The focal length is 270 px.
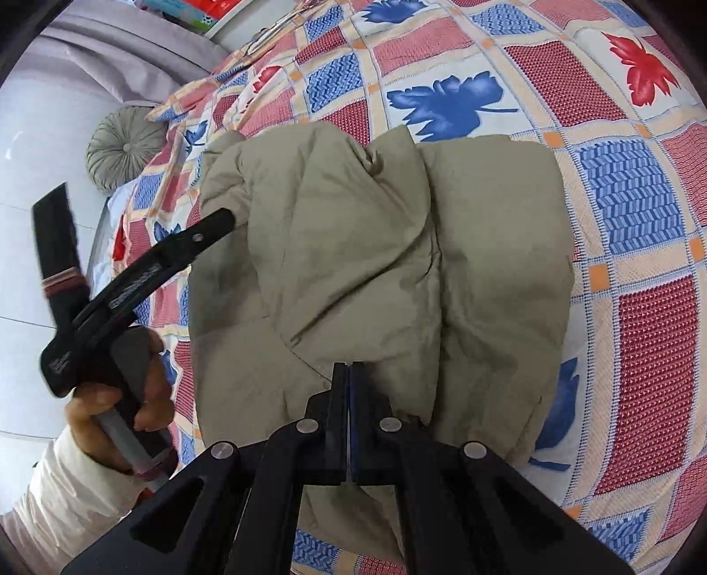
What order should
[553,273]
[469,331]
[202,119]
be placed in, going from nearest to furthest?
[553,273]
[469,331]
[202,119]

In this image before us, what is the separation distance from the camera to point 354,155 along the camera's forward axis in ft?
0.471

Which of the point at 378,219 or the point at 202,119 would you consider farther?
the point at 202,119

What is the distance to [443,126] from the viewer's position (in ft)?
0.774

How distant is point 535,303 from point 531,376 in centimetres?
3.2

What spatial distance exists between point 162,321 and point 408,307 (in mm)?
564

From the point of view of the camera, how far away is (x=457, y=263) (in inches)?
5.02

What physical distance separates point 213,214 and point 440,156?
15.0 centimetres

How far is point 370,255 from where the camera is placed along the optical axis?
0.138 m

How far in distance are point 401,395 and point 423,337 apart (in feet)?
0.096

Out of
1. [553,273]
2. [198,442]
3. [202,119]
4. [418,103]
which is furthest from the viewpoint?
[202,119]

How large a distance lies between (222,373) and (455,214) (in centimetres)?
17.5

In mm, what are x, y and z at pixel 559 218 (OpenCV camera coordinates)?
(98, -35, 101)

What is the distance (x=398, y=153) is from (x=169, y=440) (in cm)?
24.6

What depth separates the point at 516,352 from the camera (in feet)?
0.342

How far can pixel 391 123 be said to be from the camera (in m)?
0.278

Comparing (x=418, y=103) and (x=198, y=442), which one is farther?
(x=198, y=442)

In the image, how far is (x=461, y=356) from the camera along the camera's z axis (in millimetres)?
124

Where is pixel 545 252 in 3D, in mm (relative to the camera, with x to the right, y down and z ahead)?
(85, -17, 100)

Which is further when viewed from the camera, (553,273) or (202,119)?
(202,119)

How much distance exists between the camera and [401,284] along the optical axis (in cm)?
13.4

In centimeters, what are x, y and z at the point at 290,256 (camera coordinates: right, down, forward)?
(-3.5, -1.8, 15.3)

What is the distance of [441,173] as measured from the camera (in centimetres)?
14.0
